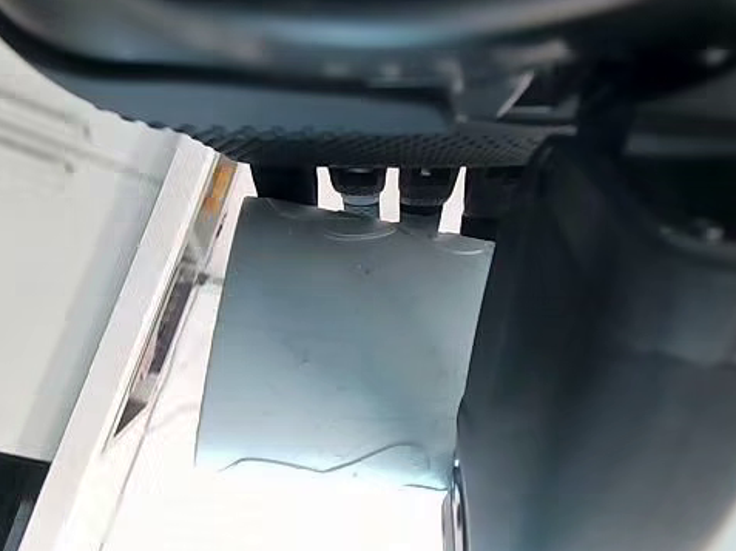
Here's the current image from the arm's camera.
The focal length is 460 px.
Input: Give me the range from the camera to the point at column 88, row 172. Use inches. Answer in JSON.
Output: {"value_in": 24.6}
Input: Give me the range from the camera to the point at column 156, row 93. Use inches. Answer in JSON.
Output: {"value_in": 2.4}
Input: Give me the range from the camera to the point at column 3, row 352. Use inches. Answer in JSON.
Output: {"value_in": 23.3}
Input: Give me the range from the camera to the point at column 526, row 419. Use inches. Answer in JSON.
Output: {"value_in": 2.3}
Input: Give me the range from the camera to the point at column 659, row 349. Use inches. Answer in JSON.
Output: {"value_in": 1.8}
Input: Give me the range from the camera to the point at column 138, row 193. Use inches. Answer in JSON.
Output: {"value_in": 25.2}
